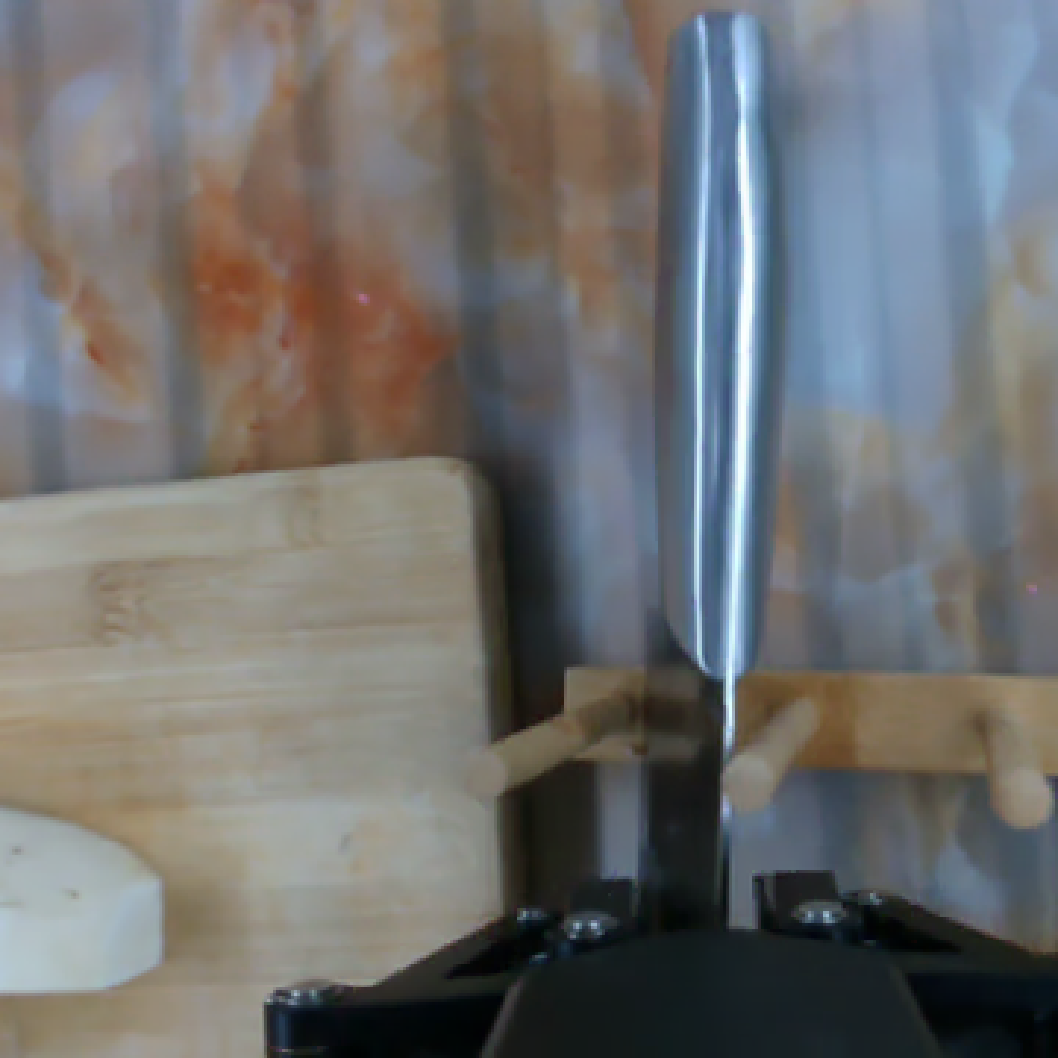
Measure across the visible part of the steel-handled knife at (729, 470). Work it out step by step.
Real size: about 2.1 cm
Endpoints: (661, 469), (775, 472)
Size in pixels = sqrt((775 - 661)^2 + (472 - 469)^2) = 114 px
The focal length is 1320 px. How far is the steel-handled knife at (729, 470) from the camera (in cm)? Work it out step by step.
Distance from the camera = focal length * real size / size in pixels = 1320 * 2.1 / 114 = 24.3 cm
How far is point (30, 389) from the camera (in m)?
0.353
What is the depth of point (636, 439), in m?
0.325
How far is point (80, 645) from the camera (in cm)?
32.9
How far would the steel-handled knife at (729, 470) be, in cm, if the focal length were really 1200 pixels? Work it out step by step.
Distance from the camera = focal length * real size / size in pixels = 1200 * 2.1 / 114 = 22.1 cm
